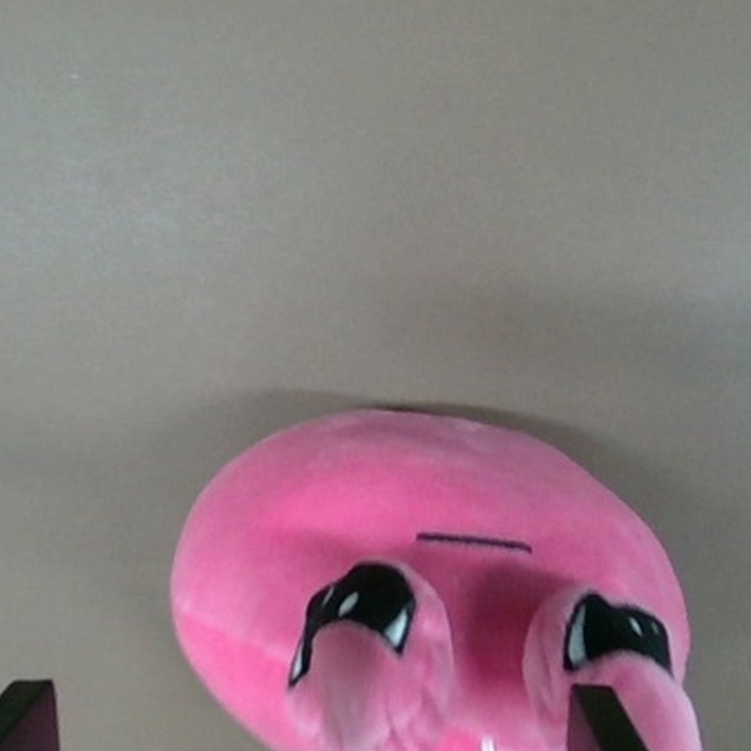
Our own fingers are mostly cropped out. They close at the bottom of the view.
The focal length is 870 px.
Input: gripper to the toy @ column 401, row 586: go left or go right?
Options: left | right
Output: right
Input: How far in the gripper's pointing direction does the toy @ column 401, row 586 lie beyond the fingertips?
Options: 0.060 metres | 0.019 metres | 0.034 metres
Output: 0.060 metres
